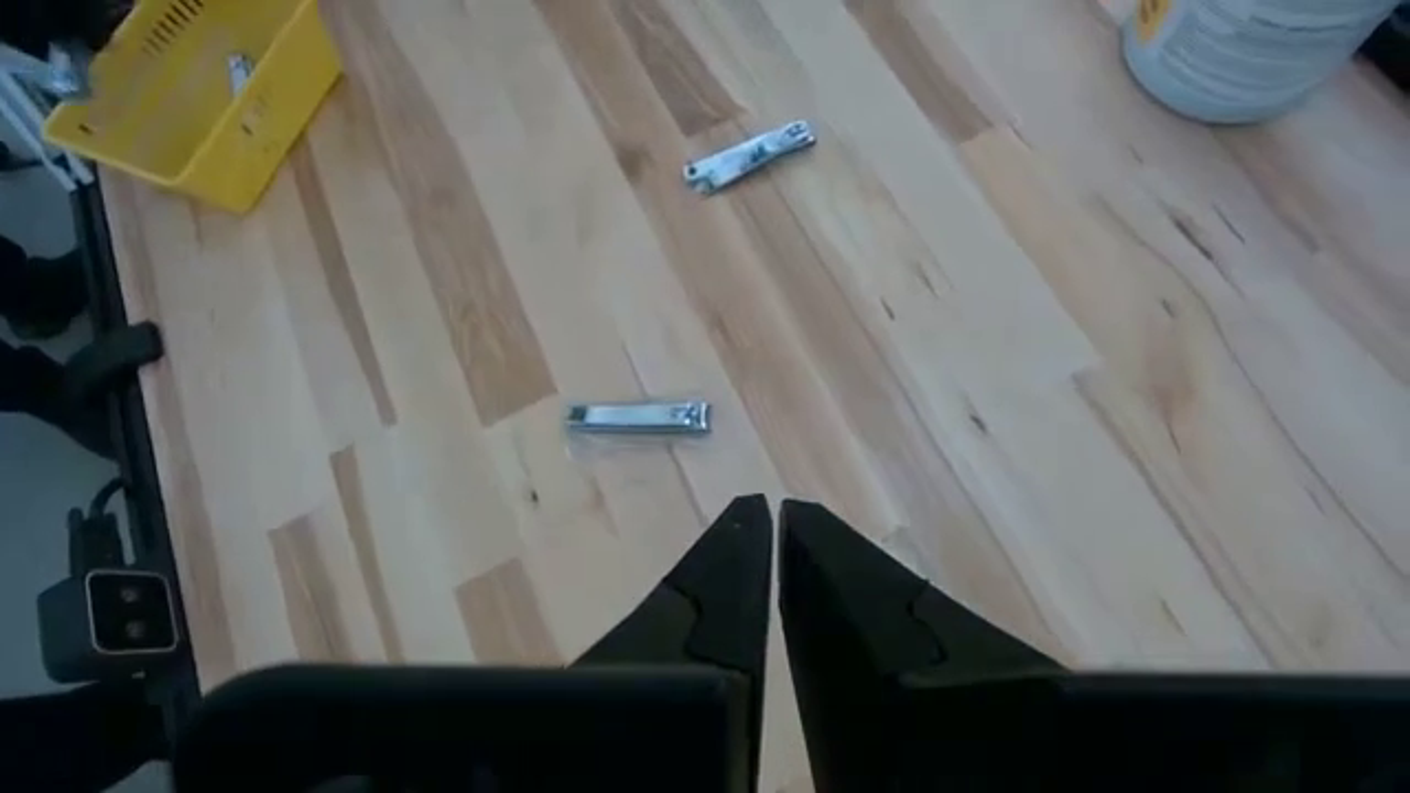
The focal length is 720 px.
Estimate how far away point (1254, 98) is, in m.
0.371
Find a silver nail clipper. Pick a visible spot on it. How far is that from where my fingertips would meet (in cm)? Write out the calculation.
Where the fingertips would meet: pixel (775, 521), depth: about 10.9 cm
Silver nail clipper: pixel (732, 164), depth: about 41.6 cm
Forward = object depth - fingertip depth = 41.6 - 10.9 = 30.7 cm
Right of the fingertips: about 0.5 cm
Down from the fingertips: about -15.6 cm
Straight-line distance = sqrt(forward^2 + right^2 + down^2) = sqrt(30.7^2 + 0.5^2 + (-15.6)^2) = 34.4 cm
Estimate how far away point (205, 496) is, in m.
0.399
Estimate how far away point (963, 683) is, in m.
0.049
